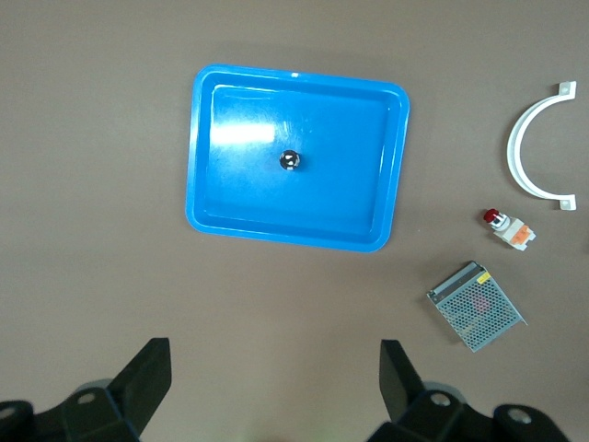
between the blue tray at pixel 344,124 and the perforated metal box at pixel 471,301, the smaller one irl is the perforated metal box.
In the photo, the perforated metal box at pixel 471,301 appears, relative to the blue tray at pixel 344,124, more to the right.
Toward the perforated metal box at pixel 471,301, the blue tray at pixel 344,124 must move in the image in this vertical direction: down.
